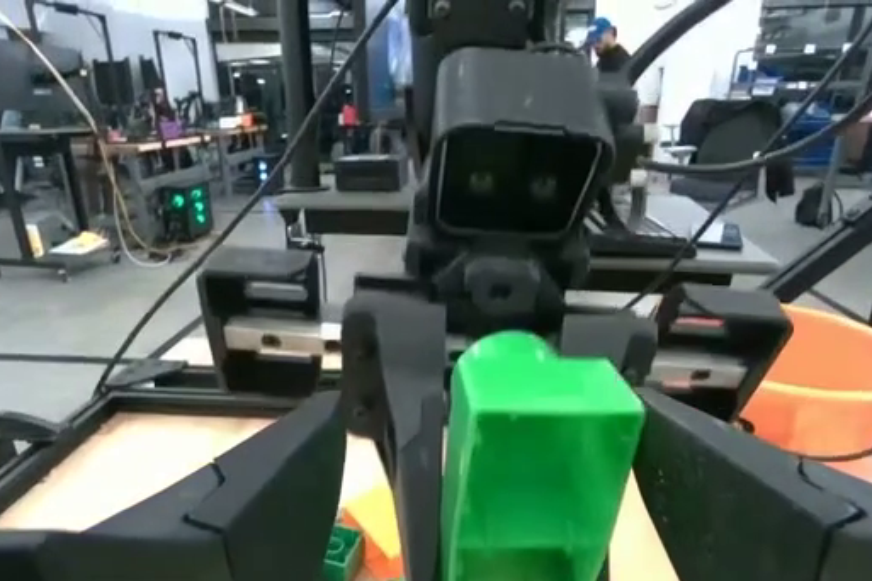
Give me the range from the camera to the green brick @ column 546, row 410. Answer in cm. Use a full sentence.
From the lens, the green brick @ column 546, row 410 is about 8.7 centimetres away.

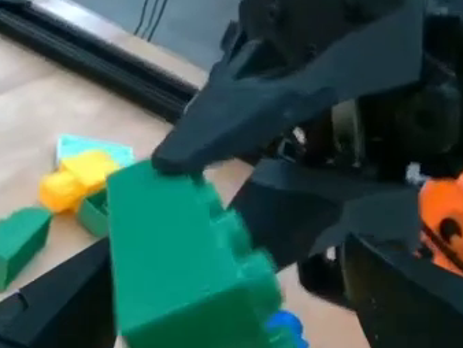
Give me the range from the camera to the green brick @ column 197, row 296. Answer in cm. Use a full sentence.
From the lens, the green brick @ column 197, row 296 is about 7.3 centimetres away.

